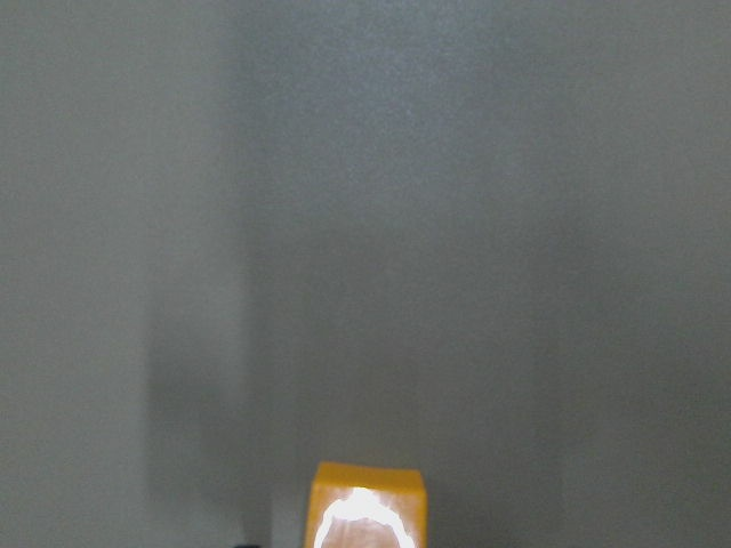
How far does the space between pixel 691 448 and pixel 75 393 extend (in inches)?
7.51

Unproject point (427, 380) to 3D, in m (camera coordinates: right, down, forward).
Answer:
(0.019, 0.034, 0.163)

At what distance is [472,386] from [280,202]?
0.273 feet

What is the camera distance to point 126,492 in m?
0.162

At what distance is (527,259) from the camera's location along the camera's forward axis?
16.6 centimetres

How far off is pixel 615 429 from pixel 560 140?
92 mm

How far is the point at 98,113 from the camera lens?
6.72 inches

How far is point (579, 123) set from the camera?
0.168 metres

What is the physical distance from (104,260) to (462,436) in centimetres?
12.5

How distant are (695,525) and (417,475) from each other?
8.6 centimetres

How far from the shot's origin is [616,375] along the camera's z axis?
0.163m

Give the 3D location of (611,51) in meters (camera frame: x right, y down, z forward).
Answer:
(0.079, -0.071, 0.170)

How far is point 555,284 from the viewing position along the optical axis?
0.165 meters

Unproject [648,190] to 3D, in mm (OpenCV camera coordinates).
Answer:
(89, -26, 167)

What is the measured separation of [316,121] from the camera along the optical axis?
0.170 m

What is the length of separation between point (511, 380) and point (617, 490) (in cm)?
4.6

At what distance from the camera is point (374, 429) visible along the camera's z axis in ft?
0.533

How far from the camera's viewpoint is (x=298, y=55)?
0.561ft
